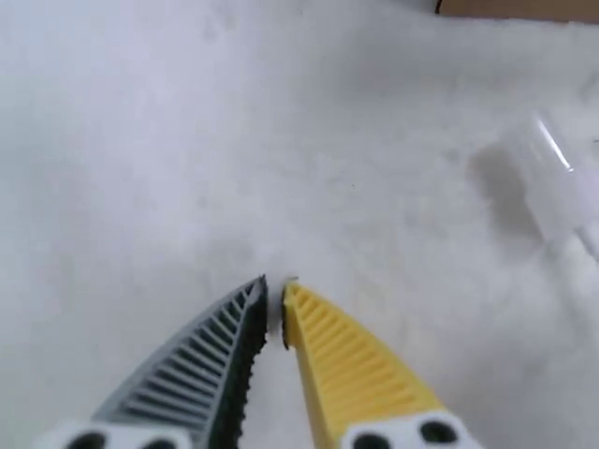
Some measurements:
Prompt: Check: the point at (461, 303) nearer than 7 cm to camera? Return a boolean.
Response: false

Prompt: what is distance between the point at (376, 224) and the point at (419, 107)
Response: 4.8 cm

Prompt: I want to know how far the point at (39, 139) is from the point at (98, 178).
Response: 3.4 cm

Prompt: what's the real distance the point at (28, 193) to the point at (461, 303)
Response: 17.6 cm

Prompt: The point at (358, 178) — depth?
Response: 15.8 cm

